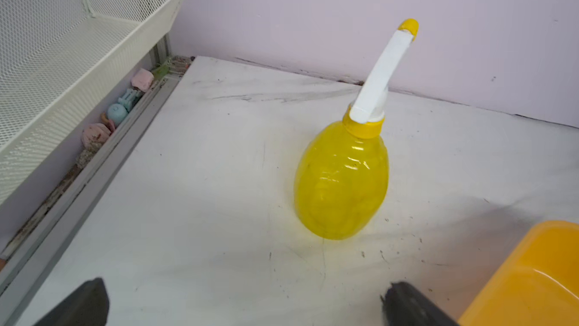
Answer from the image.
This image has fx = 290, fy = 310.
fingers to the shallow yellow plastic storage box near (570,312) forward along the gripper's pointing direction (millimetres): 105
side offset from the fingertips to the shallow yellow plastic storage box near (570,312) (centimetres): 29.5 to the right
